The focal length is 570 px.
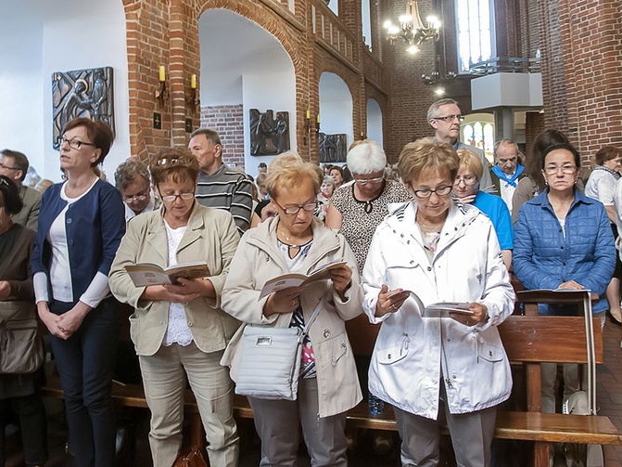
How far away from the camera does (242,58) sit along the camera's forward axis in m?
9.55

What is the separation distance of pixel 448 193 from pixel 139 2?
4.57m

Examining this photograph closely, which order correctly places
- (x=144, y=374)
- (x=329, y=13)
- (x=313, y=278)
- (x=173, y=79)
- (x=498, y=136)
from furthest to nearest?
(x=498, y=136)
(x=329, y=13)
(x=173, y=79)
(x=144, y=374)
(x=313, y=278)

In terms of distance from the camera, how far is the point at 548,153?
308 centimetres

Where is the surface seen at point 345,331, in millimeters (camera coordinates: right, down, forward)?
(139, 399, 2323)

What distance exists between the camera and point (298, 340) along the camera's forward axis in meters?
2.18

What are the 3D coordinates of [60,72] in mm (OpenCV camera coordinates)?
(-2524, -1618, 5692)

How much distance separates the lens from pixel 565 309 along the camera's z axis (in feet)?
10.0

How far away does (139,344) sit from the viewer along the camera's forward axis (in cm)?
246

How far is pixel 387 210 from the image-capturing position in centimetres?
306

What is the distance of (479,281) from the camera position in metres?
2.13

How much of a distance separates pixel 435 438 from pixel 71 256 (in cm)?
178

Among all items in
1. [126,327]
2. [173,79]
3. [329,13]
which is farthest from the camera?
[329,13]

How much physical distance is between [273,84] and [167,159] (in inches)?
310

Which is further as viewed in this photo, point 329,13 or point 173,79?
point 329,13

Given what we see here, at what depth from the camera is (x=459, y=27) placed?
65.8ft

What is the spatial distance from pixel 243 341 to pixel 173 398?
0.53 metres

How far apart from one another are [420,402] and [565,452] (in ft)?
3.47

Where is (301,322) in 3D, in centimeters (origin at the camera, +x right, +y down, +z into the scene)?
(-4, 35, 226)

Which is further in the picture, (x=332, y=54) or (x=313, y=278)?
(x=332, y=54)

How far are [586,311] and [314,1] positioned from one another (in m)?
9.73

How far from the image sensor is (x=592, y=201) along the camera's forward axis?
307 centimetres

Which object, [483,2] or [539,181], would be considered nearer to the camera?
[539,181]
